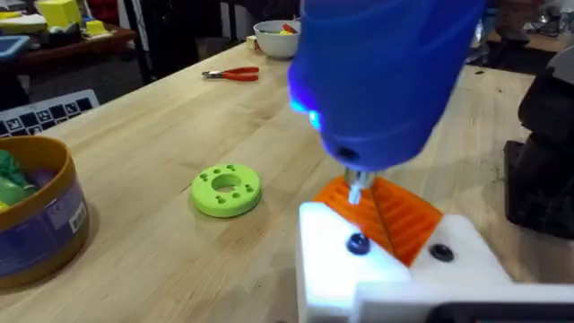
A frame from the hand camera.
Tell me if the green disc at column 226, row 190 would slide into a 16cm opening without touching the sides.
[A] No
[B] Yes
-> B
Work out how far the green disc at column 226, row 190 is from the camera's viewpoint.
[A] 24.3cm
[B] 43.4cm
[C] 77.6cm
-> B
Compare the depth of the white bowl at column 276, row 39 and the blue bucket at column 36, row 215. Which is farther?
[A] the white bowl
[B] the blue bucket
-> A
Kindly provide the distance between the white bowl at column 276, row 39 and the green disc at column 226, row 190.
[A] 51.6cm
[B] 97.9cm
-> A
